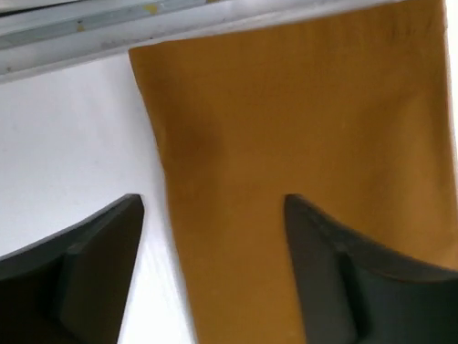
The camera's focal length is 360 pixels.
Q1. What distance separates the spot at (296,119) from the camera (centimeters)?
A1. about 21.3 cm

Q2. is the spot at (296,119) on the gripper's right side
(Y/N)
A2. Y

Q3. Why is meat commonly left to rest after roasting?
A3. Resting allows the juices to redistribute so that the meat stays moist when it is cut.

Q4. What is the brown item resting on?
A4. The brown item is resting on a white surface.

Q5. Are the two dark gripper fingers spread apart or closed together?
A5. Spread apart

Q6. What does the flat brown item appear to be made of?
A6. Fabric or cloth

Q7. After a 30 cm push forward along its pointing axis, is the end effector still shy of the metal strip at (204,1)? (Y/N)
A7. N

